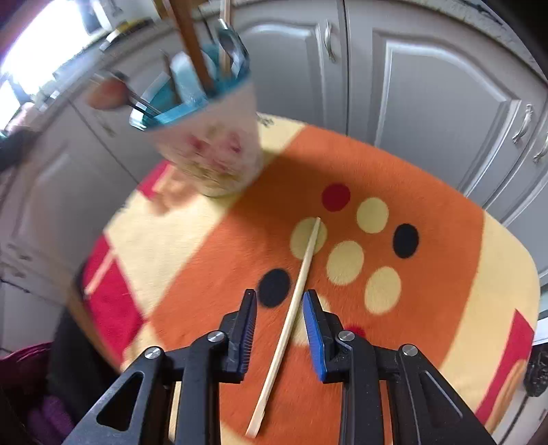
Find the depth of point (338, 107). Reply in plain English. Answer: The scene depth at point (338, 107) is 18.3 inches.
Is the distance from the camera to point (98, 232) greater than the distance to point (278, 211)? Answer: yes
Let me know whether point (377, 122) is farther from the camera than 7.6 inches. Answer: yes
How far would I have to move to get from point (98, 232) to point (158, 309) in a straight line? Reply in plain English. Answer: Point (98, 232) and point (158, 309) sit about 22.4 inches from each other.
the depth at point (281, 403)? Reply in plain English. Answer: The camera sees point (281, 403) at a depth of 5.2 inches.
In this picture, how far from the camera is point (158, 309)? Reply in plain English. Answer: From the viewpoint of this photo, point (158, 309) is 7.3 inches away.
Looking at this photo, what's the depth of point (398, 281)? Reply in plain English. Answer: Relative to the camera, point (398, 281) sits at a depth of 6.1 inches.
What's the as-the-crow-flies distance from point (281, 403) to point (398, 281)? Reply in plain English. Answer: Point (281, 403) and point (398, 281) sit about 5.5 inches from each other.
